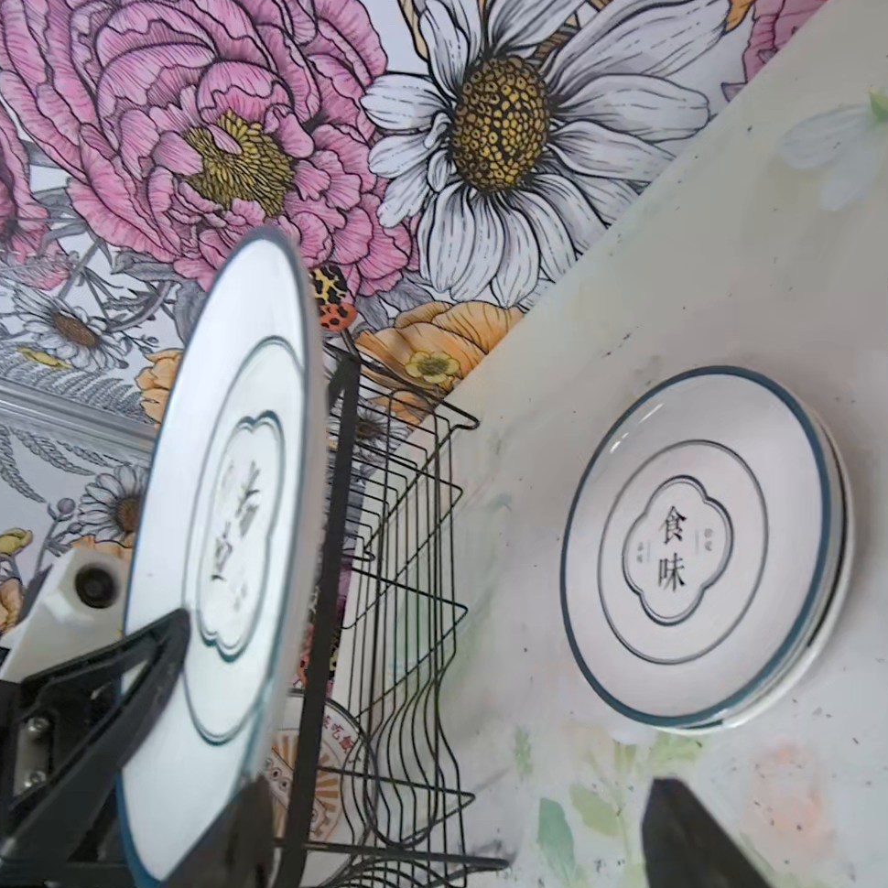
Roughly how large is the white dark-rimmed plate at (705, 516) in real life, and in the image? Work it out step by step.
Real span ≈ 17.2 cm
Opposite edges: (637, 719), (766, 377)
Span in the image = √((766 − 637)² + (719 − 377)²) = 366 px
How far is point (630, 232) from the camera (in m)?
0.506
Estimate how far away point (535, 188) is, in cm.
52.4
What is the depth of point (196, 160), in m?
0.530
